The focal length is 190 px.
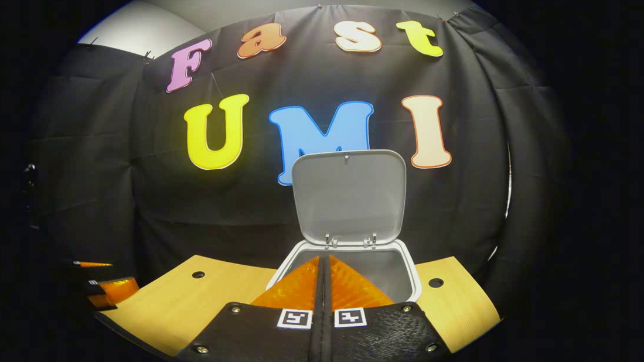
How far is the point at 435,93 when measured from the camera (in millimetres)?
538

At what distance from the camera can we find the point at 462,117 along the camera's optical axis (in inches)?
21.08

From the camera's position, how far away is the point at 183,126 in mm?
554

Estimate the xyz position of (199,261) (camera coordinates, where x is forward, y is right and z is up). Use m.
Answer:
(0.622, -0.546, -0.405)

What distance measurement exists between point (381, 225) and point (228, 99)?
0.660 m

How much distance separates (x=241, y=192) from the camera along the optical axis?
0.642m

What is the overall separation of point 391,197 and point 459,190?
1.588ft

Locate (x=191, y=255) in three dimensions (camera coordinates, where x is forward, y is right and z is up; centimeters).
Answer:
(64.9, -61.2, -39.7)

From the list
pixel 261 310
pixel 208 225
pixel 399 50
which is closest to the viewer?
pixel 261 310

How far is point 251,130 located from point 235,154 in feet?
0.356

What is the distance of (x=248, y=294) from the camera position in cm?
46.2

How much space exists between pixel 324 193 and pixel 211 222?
60.0 centimetres

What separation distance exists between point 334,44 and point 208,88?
51.5 cm

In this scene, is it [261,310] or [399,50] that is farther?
[399,50]

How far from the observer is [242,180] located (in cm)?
63.1

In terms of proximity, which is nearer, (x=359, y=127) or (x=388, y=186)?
(x=388, y=186)

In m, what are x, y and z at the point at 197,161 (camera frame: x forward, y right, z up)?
(0.587, -0.468, 0.082)

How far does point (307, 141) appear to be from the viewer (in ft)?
1.943

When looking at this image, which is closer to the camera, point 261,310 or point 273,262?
point 261,310

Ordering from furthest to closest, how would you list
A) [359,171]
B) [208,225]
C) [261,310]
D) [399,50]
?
[208,225]
[399,50]
[359,171]
[261,310]

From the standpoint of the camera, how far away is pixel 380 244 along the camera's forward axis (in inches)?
13.26

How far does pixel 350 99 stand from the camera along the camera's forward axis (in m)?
0.567

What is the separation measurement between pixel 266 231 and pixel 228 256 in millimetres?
270
